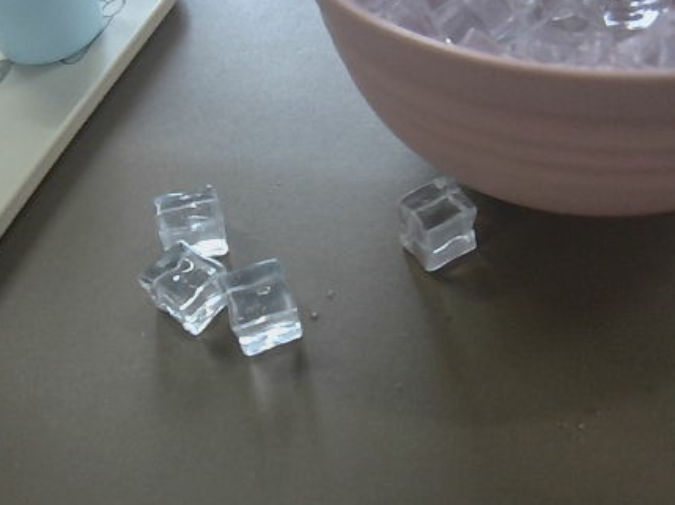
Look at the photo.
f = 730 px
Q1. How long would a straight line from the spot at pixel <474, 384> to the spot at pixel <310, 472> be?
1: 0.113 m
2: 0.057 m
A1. 2

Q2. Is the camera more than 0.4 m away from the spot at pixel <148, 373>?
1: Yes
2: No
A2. 2

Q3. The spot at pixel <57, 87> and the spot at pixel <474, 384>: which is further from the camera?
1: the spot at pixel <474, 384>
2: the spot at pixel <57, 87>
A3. 2

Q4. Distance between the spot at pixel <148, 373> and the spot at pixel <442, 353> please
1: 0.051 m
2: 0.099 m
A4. 2

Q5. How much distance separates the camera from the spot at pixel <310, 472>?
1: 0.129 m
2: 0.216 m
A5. 2

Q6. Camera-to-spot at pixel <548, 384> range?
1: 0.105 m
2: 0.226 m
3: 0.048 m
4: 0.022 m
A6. 2

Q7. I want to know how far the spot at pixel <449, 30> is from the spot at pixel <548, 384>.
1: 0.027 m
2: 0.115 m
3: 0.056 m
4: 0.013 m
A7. 2

